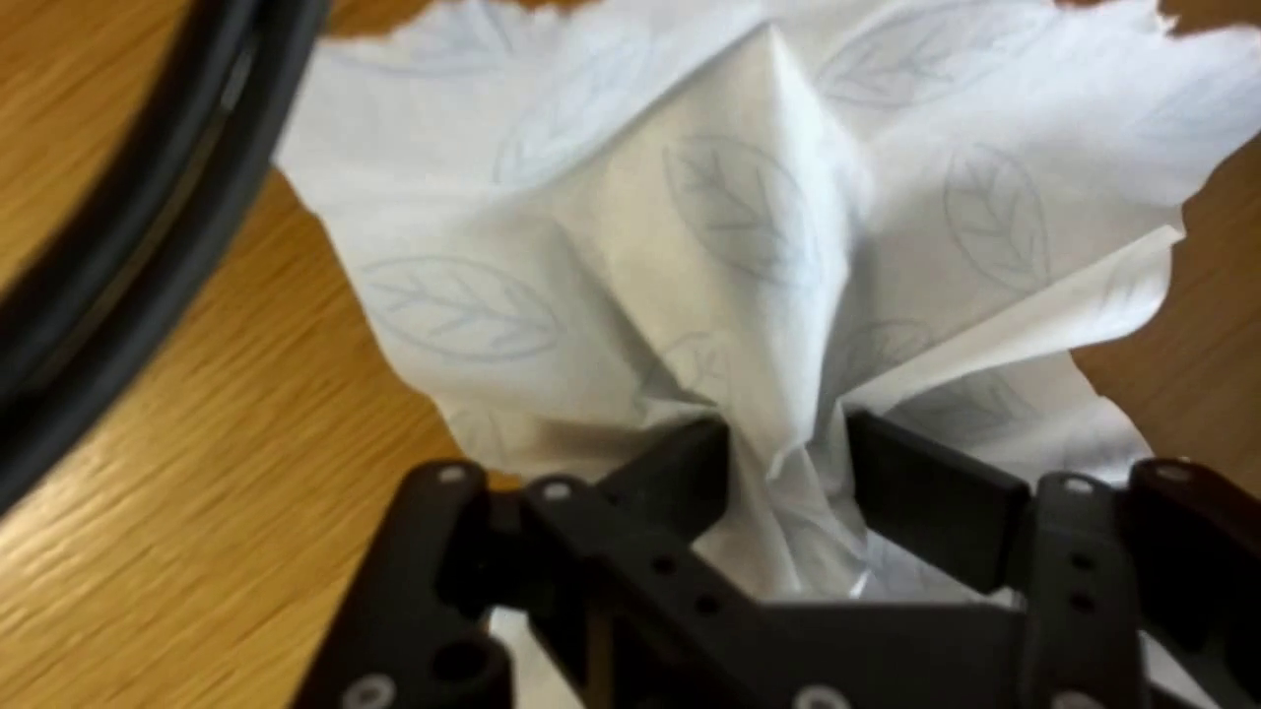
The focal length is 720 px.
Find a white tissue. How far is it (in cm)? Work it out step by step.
Pixel: (776, 213)
Edge pixels: (361, 298), (1161, 298)
Span in pixels = 1161 − 361 = 800 px
True span ≈ 16.1 cm
Depth = focal length × true span ÷ span in pixels = 720 × 16.1 ÷ 800 = 14.5 cm
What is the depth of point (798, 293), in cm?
14.1
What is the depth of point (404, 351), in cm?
14.4
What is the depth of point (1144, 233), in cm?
15.0
